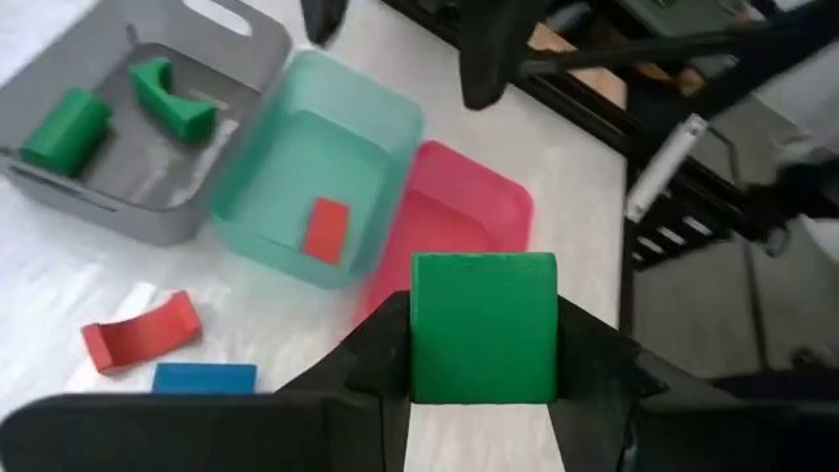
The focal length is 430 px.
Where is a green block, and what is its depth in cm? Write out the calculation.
Pixel: (485, 321)
Edges: (484, 255), (484, 403)
Span in pixels = 403 - 255 = 148 px
Actual span ≈ 3.0 cm
Distance = focal length · actual span / span in pixels = 430 · 3.0 / 148 = 8.7 cm
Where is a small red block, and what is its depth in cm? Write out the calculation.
Pixel: (331, 211)
Edges: (309, 226), (344, 235)
Span in pixels = √((344 - 309)² + (235 - 226)²) = 36 px
Actual span ≈ 3.1 cm
Distance = focal length · actual span / span in pixels = 430 · 3.1 / 36 = 37.0 cm
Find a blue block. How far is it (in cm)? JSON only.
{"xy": [216, 379], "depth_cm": 28.0}
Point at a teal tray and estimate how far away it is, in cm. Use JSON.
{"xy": [331, 139], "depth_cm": 41.8}
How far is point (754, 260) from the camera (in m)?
2.101
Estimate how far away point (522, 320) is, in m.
0.085
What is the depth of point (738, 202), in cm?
67.7
